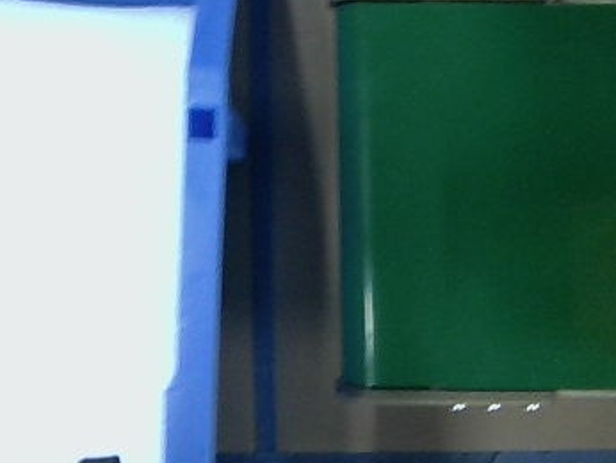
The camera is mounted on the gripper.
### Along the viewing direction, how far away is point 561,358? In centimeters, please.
Approximately 33 cm

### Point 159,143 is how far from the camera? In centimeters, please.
Approximately 34 cm

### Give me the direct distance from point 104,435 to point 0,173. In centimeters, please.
Approximately 11 cm

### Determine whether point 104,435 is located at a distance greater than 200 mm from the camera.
Yes

